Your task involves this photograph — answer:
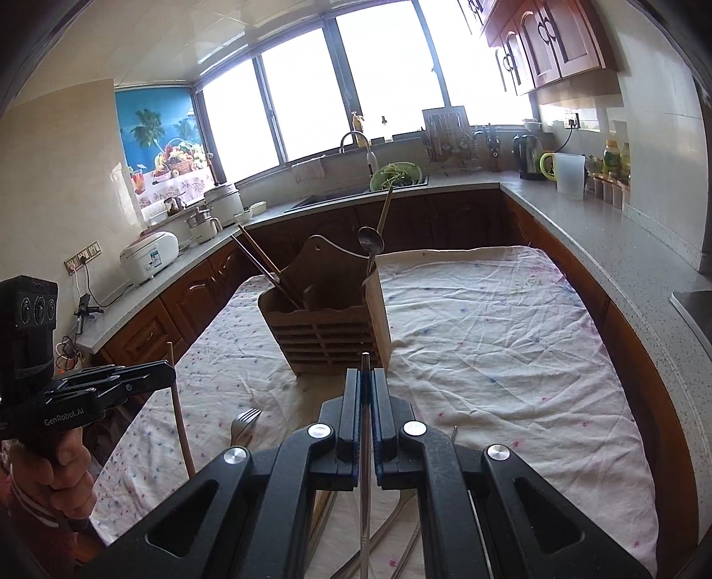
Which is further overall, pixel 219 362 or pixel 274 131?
pixel 274 131

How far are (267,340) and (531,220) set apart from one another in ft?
2.744

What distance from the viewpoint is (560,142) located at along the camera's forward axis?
1120 millimetres

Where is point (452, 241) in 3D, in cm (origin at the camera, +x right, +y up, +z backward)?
(45.0, 32.0, -128.5)

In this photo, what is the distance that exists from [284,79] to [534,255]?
2.231 meters

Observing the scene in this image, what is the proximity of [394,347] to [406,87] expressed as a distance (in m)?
1.918

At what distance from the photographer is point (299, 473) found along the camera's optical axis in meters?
0.060

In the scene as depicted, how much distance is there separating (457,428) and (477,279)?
1.085 ft

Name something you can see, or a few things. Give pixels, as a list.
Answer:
- thin metal chopstick (365, 490)

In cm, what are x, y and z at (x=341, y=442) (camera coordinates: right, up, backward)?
(-0.6, -4.2, -7.6)

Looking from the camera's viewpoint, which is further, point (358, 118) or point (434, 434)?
point (358, 118)

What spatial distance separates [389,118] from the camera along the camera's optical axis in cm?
160.3

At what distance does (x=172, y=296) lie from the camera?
1040mm

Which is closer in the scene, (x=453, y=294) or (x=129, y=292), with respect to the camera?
(x=453, y=294)

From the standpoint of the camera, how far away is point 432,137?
4.345 feet

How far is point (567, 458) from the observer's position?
187 mm

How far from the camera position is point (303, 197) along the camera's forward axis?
1.859 metres

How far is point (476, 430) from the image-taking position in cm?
25.9
